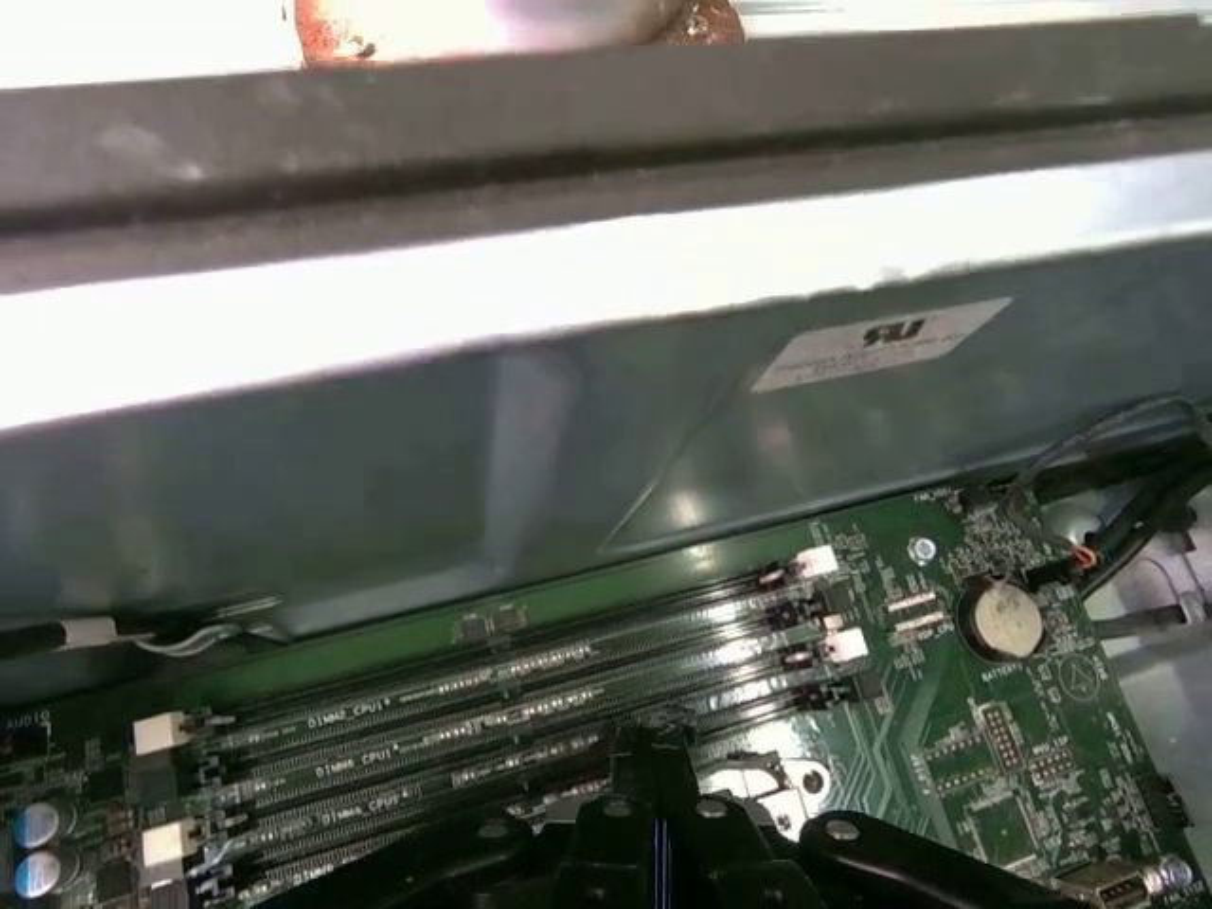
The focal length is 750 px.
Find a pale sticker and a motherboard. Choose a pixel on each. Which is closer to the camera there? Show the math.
Pale sticker: at (891, 341), depth ≈ 9.3 cm
Motherboard: at (894, 661), depth ≈ 19.7 cm
Compare the depths: 9.3 < 19.7
Answer: pale sticker
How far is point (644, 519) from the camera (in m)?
0.155
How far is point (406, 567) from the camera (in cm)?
14.4
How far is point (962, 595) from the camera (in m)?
0.206
